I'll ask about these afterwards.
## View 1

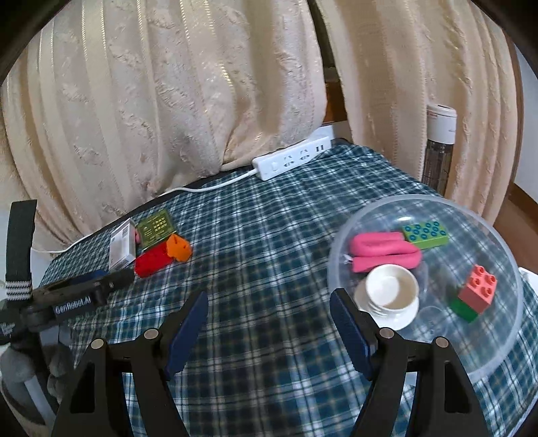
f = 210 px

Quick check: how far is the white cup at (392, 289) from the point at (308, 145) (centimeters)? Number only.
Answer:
35.2
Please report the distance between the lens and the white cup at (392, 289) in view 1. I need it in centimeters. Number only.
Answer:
15.8
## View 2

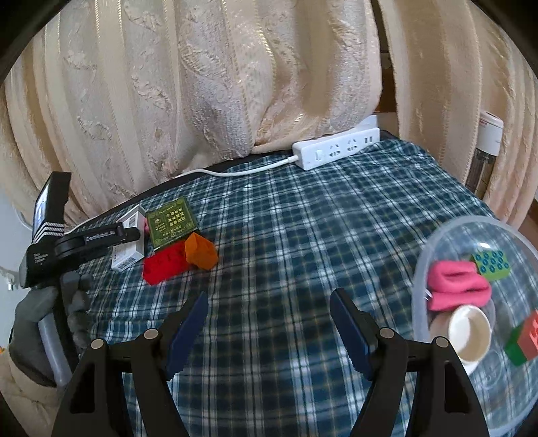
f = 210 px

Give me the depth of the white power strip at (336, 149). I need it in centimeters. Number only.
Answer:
33.0
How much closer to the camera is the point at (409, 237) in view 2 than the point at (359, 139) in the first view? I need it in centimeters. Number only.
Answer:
28.3
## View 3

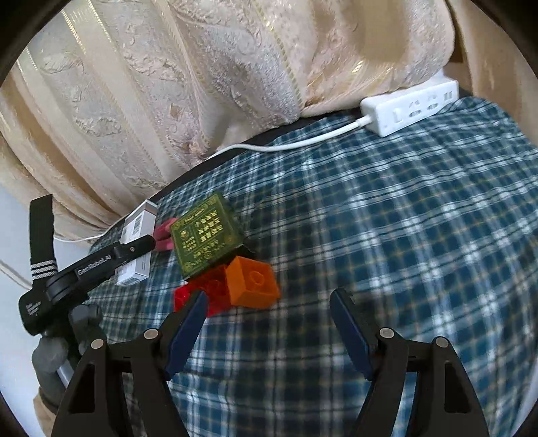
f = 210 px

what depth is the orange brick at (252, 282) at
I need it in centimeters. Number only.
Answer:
13.9
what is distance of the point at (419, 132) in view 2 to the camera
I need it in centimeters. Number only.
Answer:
36.4
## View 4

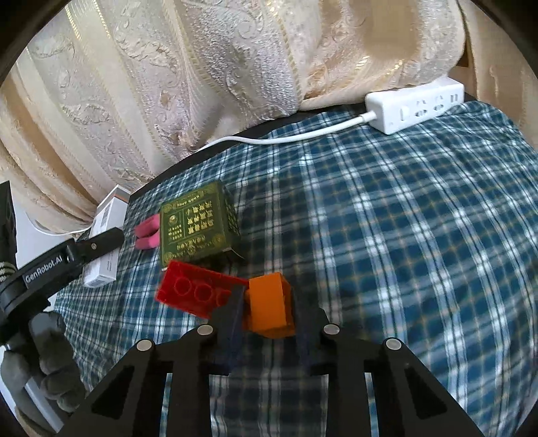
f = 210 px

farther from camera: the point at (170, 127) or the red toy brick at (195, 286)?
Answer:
point at (170, 127)
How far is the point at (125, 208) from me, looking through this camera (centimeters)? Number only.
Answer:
17.4
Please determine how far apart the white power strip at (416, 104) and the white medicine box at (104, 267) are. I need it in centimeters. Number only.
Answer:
36.2
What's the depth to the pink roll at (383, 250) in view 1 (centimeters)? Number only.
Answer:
18.5
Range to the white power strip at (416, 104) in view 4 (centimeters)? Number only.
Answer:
15.7
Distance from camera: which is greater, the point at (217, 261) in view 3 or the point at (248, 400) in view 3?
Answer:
point at (217, 261) in view 3
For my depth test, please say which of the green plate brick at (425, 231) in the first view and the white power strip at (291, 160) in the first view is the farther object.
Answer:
white power strip
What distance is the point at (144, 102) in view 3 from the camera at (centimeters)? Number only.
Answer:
25.1
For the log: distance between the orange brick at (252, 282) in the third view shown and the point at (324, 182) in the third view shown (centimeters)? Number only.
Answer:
12.7
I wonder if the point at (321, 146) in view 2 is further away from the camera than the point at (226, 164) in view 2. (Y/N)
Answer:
N
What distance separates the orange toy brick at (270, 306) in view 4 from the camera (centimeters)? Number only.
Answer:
10.4
